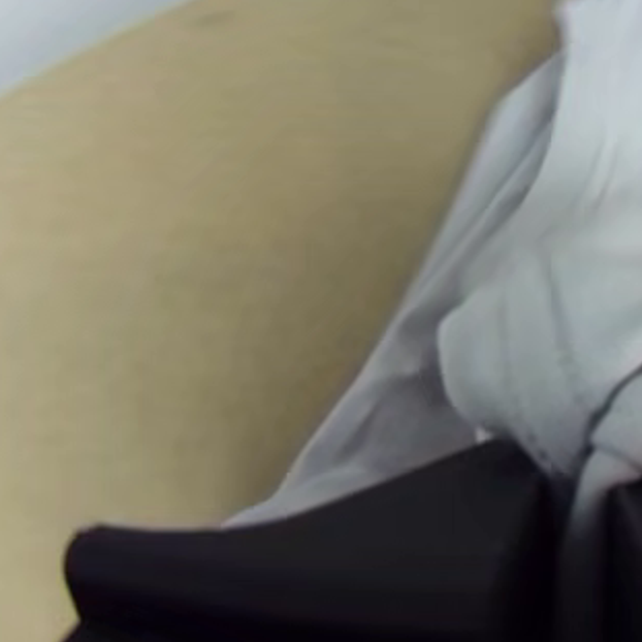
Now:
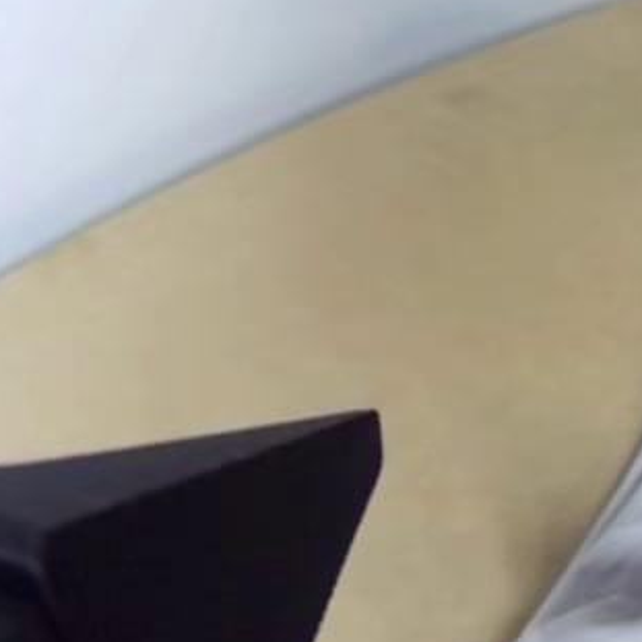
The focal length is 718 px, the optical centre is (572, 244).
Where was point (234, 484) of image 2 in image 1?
on the gripper
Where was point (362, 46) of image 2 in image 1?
out of view
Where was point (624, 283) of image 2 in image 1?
[378, 156]
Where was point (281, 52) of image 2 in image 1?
[27, 0]
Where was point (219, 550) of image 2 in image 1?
on the gripper
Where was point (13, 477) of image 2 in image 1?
on the gripper
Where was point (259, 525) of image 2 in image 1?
on the gripper
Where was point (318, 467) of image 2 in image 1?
on the gripper
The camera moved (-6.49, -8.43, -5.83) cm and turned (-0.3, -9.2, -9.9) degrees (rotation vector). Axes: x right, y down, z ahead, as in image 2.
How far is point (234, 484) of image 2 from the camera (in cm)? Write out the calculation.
In image 1: it moves with the camera, so can't triangulate
Depth ≈ 6.6 cm
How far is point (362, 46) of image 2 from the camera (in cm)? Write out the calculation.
In image 1: out of view, so can't triangulate
Depth ≈ 51.9 cm
